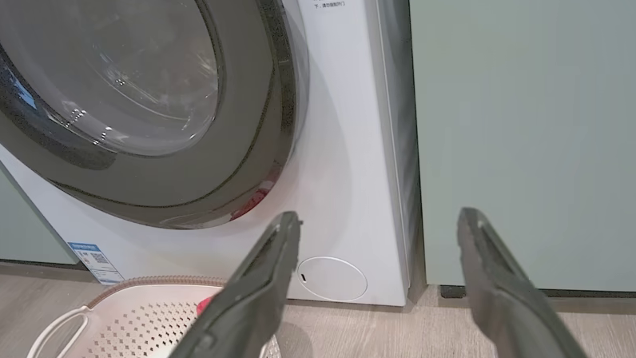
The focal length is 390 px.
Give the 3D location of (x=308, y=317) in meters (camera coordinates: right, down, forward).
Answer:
(-0.014, 0.238, 0.690)

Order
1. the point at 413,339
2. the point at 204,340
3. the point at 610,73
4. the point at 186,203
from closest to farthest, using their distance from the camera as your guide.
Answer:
the point at 204,340, the point at 610,73, the point at 186,203, the point at 413,339

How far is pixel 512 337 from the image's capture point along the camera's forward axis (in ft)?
0.225

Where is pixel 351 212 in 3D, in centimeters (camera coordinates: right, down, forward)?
(4.6, 4.6, 52.3)

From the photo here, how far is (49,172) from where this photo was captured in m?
0.583

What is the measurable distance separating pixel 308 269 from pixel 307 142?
0.245 m

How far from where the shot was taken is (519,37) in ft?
1.093

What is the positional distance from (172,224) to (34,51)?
278mm

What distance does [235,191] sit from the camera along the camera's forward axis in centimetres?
49.2

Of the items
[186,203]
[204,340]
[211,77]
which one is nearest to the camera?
[204,340]

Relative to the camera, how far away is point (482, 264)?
8.1 centimetres

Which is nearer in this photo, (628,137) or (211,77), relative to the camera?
(628,137)

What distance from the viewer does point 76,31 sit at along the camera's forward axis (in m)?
0.492

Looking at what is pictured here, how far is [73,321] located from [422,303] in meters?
0.520

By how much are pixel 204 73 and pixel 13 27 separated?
254 mm

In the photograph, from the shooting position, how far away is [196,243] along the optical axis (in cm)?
65.7

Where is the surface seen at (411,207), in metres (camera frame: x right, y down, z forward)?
(0.133, 0.042, 0.550)

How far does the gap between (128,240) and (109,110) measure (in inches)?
9.54

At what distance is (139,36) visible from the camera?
0.469 meters

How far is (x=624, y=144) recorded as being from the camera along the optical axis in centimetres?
36.8

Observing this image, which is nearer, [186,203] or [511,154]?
[511,154]

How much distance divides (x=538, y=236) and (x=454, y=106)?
22.1 centimetres
